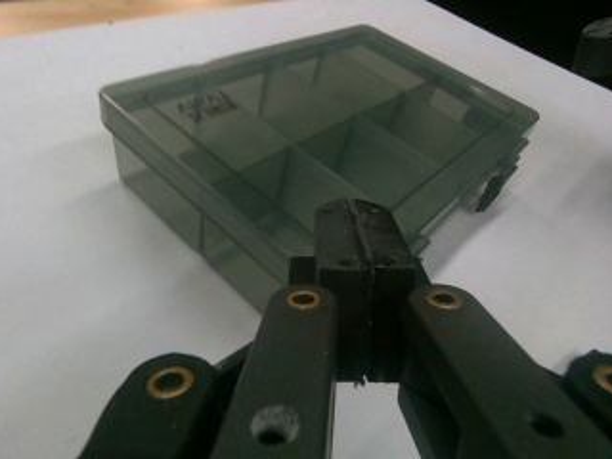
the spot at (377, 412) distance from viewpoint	151mm.
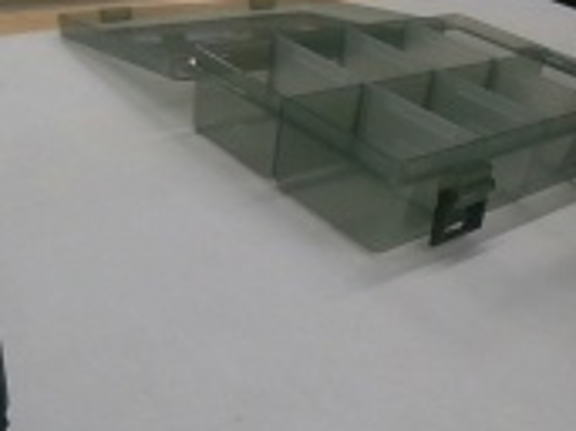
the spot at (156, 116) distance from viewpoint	365mm.
